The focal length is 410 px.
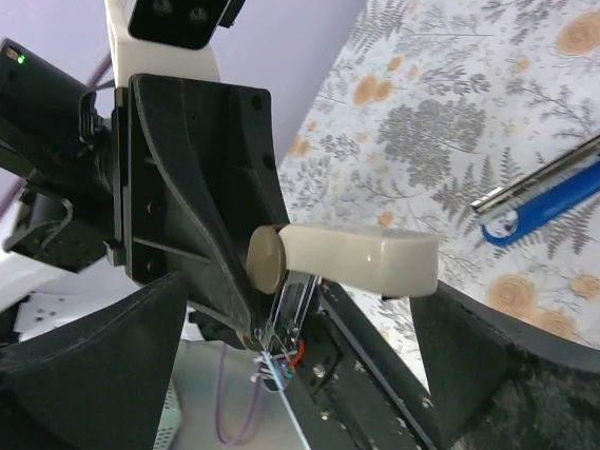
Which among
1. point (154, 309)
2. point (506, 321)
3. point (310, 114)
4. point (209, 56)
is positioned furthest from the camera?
point (310, 114)

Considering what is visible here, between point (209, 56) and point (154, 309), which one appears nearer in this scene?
point (154, 309)

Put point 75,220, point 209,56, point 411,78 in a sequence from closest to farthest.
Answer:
point 209,56 < point 75,220 < point 411,78

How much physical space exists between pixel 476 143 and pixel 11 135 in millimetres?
385

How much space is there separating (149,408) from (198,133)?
13.7cm

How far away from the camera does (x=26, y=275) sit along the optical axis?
333 millimetres

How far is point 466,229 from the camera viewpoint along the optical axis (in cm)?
39.3

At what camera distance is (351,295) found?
494mm

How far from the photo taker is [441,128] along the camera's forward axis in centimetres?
45.4

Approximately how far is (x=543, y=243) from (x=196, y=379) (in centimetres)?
63.3

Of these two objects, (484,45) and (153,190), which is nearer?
(153,190)

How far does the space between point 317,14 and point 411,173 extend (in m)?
0.372

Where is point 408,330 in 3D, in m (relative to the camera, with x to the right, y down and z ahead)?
(0.109, 0.106, 0.412)

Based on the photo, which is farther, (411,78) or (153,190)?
(411,78)

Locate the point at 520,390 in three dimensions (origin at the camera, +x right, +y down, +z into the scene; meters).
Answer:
(0.041, 0.031, 0.075)

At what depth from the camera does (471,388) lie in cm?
9.6

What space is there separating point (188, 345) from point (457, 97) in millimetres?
664

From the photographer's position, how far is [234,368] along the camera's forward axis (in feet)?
2.155

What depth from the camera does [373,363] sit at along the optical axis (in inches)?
17.40

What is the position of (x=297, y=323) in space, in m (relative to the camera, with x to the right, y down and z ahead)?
(-0.001, 0.041, 0.172)

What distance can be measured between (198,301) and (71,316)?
33.1 centimetres

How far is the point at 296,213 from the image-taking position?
2.106 feet

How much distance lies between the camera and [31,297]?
0.443 metres
